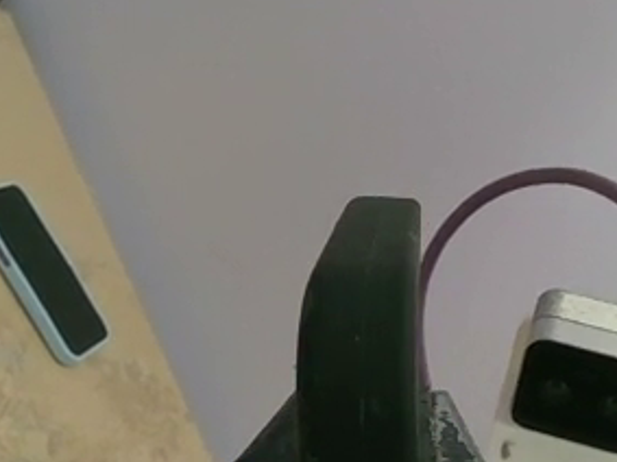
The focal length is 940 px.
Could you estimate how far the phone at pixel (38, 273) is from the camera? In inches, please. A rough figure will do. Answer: roughly 30 inches
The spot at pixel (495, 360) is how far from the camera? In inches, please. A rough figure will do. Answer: roughly 32 inches
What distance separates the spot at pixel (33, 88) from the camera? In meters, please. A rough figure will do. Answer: roughly 0.93 meters
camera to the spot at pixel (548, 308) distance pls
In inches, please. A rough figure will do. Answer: roughly 11 inches
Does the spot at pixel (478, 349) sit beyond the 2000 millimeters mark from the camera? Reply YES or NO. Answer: NO
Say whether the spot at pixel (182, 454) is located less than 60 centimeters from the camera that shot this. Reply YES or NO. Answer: NO
